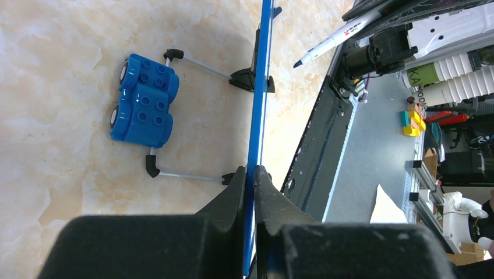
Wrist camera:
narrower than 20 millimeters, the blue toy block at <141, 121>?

no

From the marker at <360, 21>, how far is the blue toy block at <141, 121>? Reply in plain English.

approx 208 millimeters

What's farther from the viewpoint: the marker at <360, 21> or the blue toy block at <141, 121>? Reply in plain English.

The blue toy block is deeper.

